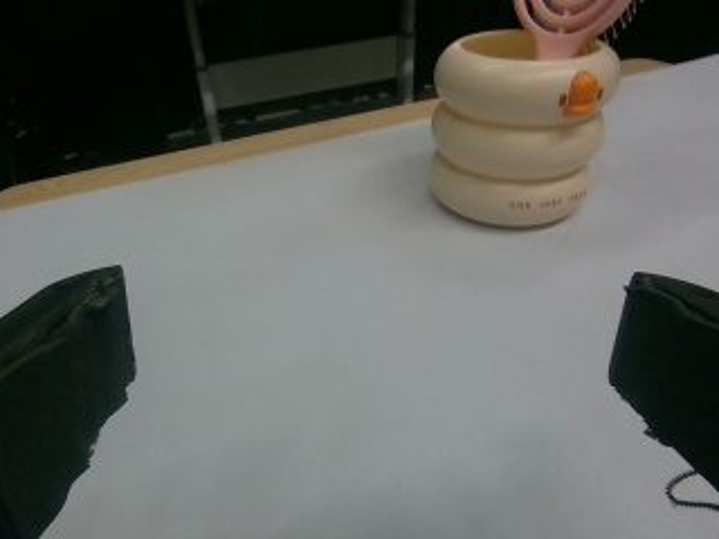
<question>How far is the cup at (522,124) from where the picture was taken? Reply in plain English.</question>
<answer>The depth of the cup at (522,124) is 26.9cm.</answer>
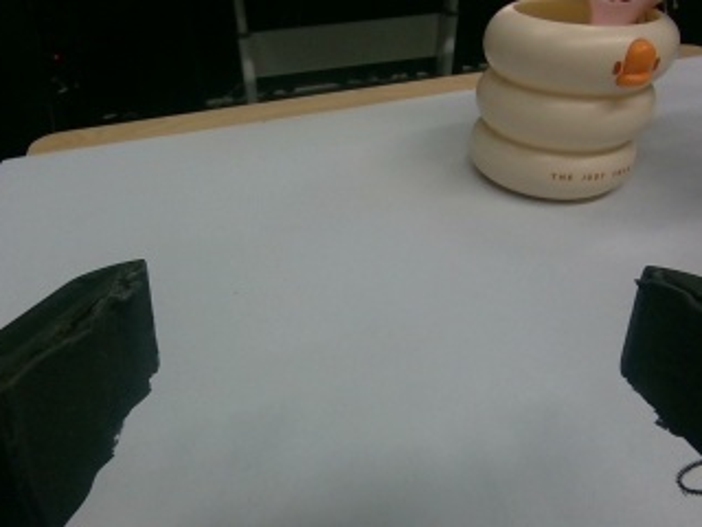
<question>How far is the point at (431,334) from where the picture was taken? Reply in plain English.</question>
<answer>The depth of the point at (431,334) is 20.9cm.</answer>
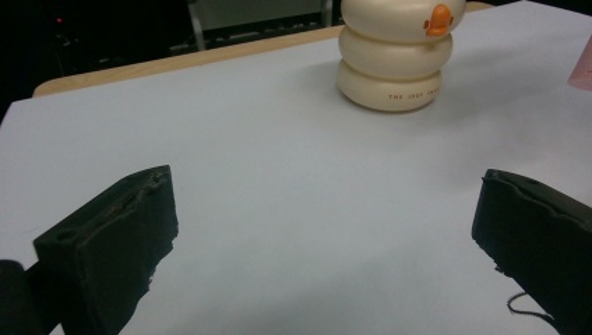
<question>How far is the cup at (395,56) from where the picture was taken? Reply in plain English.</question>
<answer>The depth of the cup at (395,56) is 24.6cm.</answer>
